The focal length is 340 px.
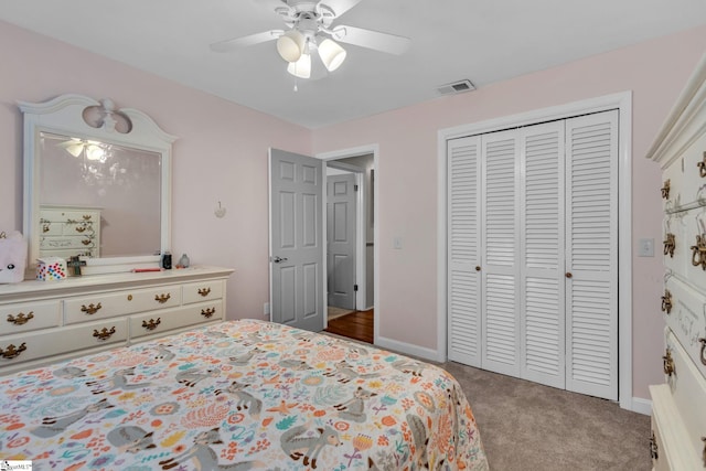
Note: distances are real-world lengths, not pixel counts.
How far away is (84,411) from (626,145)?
309 centimetres

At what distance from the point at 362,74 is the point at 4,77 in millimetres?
2265

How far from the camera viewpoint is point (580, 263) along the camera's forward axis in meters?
2.45

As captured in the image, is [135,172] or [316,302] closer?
[135,172]

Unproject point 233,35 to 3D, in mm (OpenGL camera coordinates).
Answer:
(-759, 1266, -2129)

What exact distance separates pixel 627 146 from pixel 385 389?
2.31 m

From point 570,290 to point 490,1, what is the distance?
6.57 feet

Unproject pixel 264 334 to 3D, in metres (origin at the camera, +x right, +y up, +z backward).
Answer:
(-0.46, -0.51, -1.72)

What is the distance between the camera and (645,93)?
218 cm

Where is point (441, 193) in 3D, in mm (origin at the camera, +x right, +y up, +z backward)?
(819, 387, -3096)

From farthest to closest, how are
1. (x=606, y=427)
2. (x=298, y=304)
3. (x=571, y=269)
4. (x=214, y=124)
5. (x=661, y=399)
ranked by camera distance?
(x=298, y=304) > (x=214, y=124) > (x=571, y=269) > (x=606, y=427) > (x=661, y=399)

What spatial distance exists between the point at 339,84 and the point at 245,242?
1.73 metres

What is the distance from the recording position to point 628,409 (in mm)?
2236

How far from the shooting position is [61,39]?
2.18 meters

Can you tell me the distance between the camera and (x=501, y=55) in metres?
2.34

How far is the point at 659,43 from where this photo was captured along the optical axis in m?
2.13

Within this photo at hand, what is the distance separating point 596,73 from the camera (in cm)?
235

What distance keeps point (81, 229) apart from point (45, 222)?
0.64ft

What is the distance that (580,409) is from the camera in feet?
7.43

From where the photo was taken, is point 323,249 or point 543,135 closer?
point 543,135

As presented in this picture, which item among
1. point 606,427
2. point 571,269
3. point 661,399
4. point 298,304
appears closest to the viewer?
point 661,399

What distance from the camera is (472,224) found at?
9.73ft

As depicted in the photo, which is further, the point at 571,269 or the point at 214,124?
the point at 214,124
